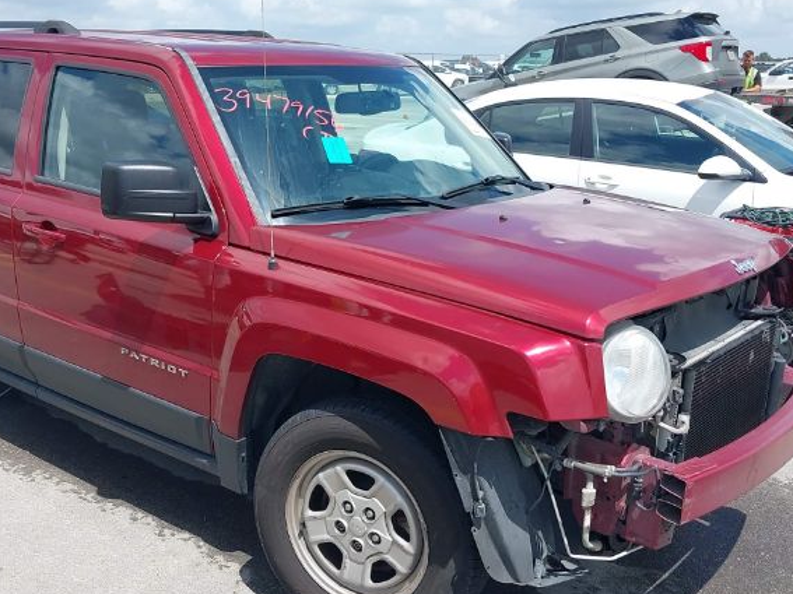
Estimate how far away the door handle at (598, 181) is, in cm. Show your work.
Edges: (582, 181), (619, 185)
Real size ~ 28.0 cm
Size in the image = sqrt((619 - 582)**2 + (185 - 181)**2) = 37 px
Focal length ~ 1000 px
Distance = focal length * real size / size in the image = 1000 * 28.0 / 37 = 756.8 cm
